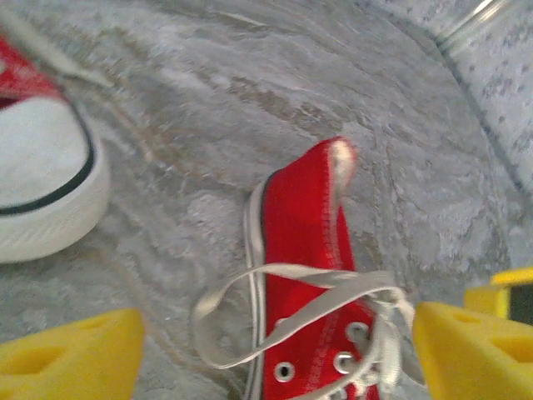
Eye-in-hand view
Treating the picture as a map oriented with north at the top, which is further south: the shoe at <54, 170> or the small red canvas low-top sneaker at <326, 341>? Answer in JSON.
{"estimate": "the small red canvas low-top sneaker"}

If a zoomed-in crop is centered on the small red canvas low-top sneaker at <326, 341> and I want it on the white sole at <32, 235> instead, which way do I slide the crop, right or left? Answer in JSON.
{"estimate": "left"}

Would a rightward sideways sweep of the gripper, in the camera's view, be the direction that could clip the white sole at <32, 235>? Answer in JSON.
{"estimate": "no"}

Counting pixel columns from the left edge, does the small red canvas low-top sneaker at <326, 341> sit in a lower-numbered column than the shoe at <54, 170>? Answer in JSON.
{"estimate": "no"}

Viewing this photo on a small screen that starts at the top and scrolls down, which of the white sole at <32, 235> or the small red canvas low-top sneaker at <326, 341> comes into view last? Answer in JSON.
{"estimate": "the small red canvas low-top sneaker"}

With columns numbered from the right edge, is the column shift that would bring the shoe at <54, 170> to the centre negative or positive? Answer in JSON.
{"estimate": "negative"}

